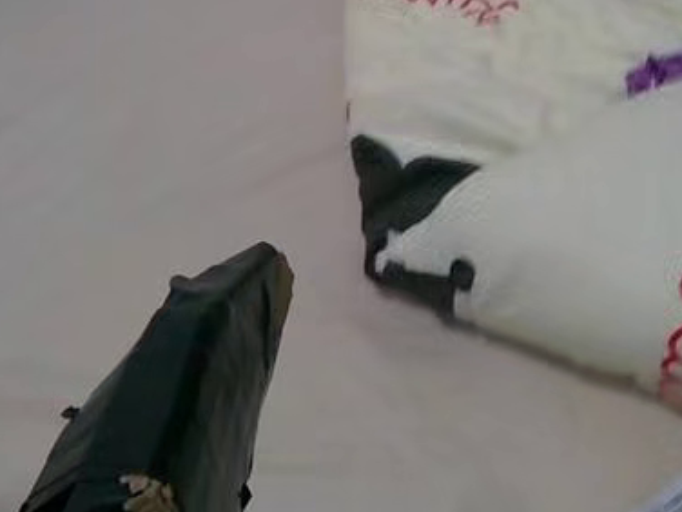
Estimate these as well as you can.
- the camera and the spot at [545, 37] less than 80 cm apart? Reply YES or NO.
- YES.
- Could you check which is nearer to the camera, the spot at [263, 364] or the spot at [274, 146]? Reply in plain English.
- Between the spot at [263, 364] and the spot at [274, 146], the one that comes first in depth is the spot at [263, 364].
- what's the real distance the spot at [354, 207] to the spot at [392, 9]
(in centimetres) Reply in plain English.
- The distance separating the spot at [354, 207] and the spot at [392, 9] is roughly 18.9 cm.
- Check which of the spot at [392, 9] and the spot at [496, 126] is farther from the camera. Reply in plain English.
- Comparing how far the spot at [392, 9] and the spot at [496, 126] are from the camera, the farther is the spot at [392, 9].
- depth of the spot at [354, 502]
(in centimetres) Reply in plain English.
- In camera coordinates, the spot at [354, 502] has a depth of 38.4 cm.
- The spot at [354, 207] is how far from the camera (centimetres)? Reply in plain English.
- Looking through the camera, the spot at [354, 207] is about 51.3 cm away.
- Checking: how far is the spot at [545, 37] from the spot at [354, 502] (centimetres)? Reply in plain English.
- The real-world distance between the spot at [545, 37] and the spot at [354, 502] is approximately 34.9 cm.
